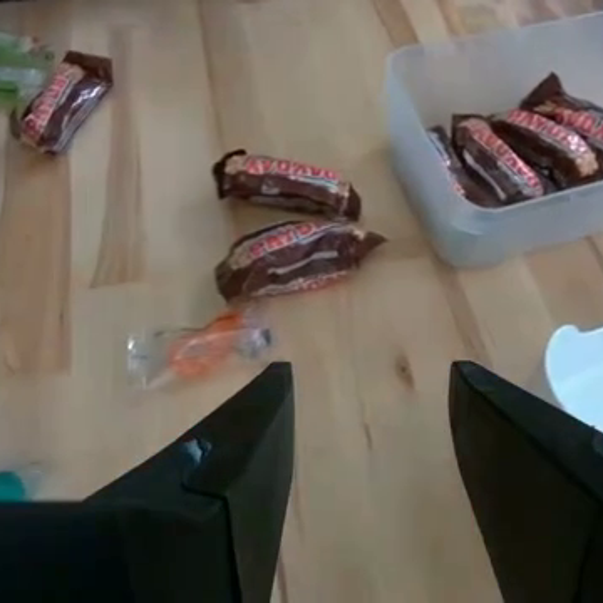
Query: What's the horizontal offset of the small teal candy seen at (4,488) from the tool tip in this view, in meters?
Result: 0.165 left
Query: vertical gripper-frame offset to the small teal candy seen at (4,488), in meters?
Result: 0.115 down
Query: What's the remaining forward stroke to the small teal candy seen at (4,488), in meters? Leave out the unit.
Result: 0.108
